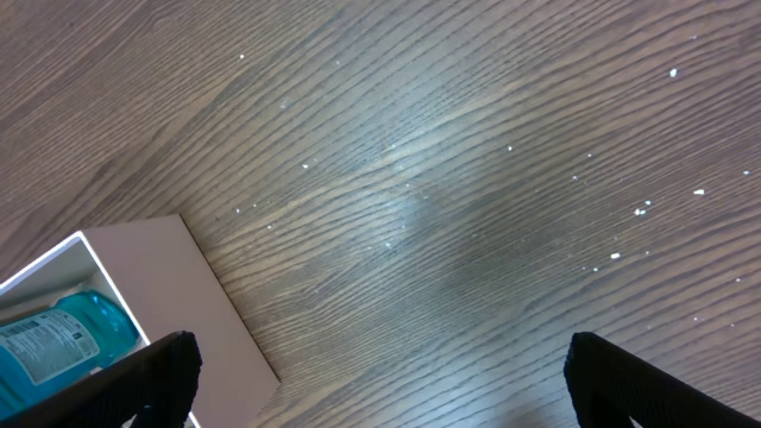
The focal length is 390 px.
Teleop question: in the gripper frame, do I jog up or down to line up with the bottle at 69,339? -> Down.
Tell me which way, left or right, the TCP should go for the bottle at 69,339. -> left
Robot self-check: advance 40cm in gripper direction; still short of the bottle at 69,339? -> No.
